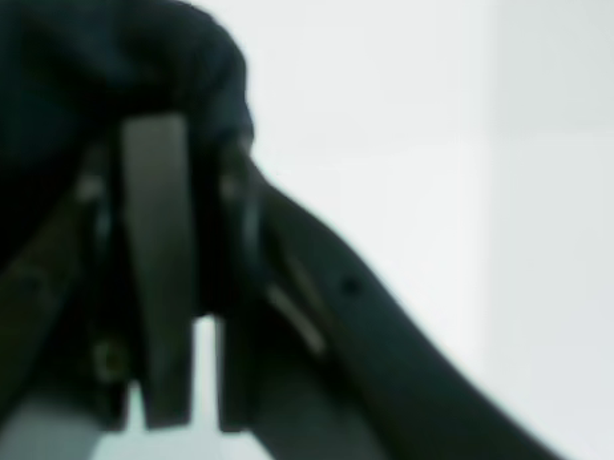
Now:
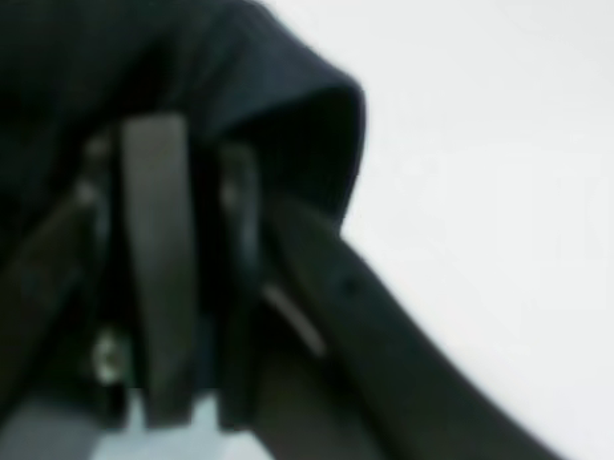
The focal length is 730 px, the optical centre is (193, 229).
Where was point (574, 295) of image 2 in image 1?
[405, 261]
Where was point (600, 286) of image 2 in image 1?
[423, 255]
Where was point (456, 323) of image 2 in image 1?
hidden
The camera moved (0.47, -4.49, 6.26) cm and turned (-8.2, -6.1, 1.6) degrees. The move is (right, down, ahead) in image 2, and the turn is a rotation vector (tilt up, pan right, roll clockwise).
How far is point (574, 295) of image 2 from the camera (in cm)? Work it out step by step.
Same point in image 1: (405, 261)
Lens distortion: small
Without the rotation = (405, 261) rotated by (8.2, 6.1, -1.6) degrees = (493, 148)
Shift in y = 148 − 295 = -147 px
Pixels from centre = 148 − 229 = -81 px
Depth = (focal length × move down − pixels from centre × move ahead) ÷ shift = (730 × (-4.49) − (-81) × 6.26) ÷ (-147) = (-3277.7 − (-507.06)) ÷ (-147) = -2770.64 ÷ (-147) = 18.8 cm
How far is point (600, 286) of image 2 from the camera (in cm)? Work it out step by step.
Same point in image 1: (423, 255)
Lens distortion: small
Without the rotation = (423, 255) rotated by (8.2, 6.1, -1.6) degrees = (513, 141)
Shift in y = 141 − 286 = -145 px
Pixels from centre = 141 − 229 = -88 px
Depth = (focal length × move down − pixels from centre × move ahead) ÷ shift = (730 × (-4.49) − (-88) × 6.26) ÷ (-145) = (-3277.7 − (-550.88)) ÷ (-145) = -2726.82 ÷ (-145) = 18.8 cm
